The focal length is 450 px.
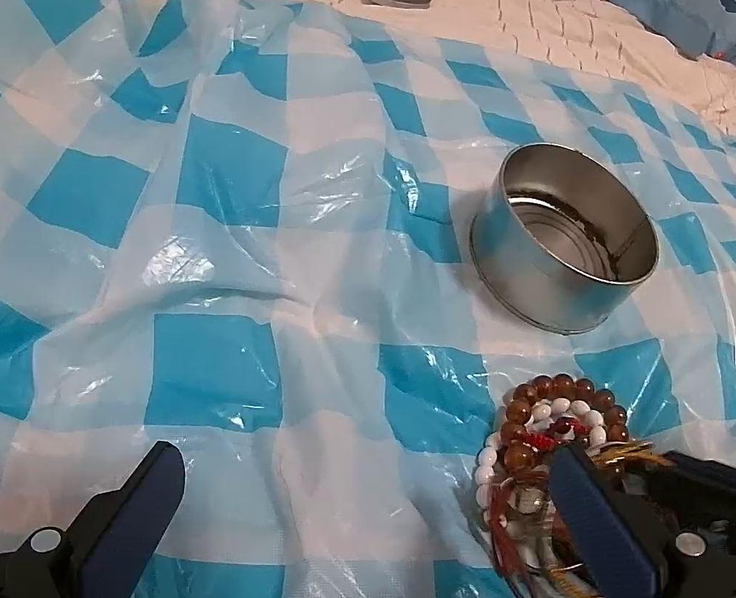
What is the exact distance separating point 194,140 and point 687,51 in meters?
1.094

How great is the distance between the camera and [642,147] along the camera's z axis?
38.2cm

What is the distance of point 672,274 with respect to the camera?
260 mm

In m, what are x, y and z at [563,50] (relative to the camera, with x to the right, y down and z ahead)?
(0.293, -0.378, 0.558)

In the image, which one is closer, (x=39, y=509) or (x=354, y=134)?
(x=39, y=509)

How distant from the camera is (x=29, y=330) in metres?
0.154

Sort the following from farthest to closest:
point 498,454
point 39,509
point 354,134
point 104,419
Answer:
point 354,134 → point 498,454 → point 104,419 → point 39,509

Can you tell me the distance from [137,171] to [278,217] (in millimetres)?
97

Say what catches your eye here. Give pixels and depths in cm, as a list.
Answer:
- cream quilt [549,20]: 60.0 cm
- blue-and-white checked plastic sheet [221,357]: 18.1 cm

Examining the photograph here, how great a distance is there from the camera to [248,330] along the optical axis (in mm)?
191

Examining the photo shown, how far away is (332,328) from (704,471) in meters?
0.180

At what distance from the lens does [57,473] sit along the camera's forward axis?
0.422ft

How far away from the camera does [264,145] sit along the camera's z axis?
21.8cm

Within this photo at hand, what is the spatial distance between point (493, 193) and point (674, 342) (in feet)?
0.477

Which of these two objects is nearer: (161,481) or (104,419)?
(161,481)

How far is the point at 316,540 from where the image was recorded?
12.2 centimetres

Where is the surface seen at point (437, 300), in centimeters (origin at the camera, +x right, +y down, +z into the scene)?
(3.5, 0.1, 22.3)

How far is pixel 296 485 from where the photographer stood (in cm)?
13.9
